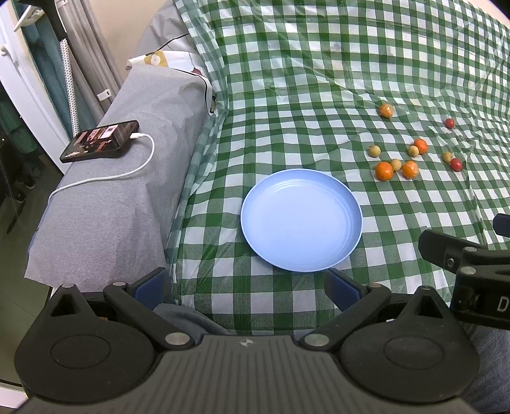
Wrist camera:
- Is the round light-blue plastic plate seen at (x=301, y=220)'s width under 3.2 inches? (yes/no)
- no
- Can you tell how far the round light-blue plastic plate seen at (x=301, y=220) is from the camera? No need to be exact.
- 39 centimetres
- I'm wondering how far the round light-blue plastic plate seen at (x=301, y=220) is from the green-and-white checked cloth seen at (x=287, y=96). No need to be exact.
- 40 centimetres
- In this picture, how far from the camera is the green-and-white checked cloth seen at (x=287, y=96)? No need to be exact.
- 60 centimetres
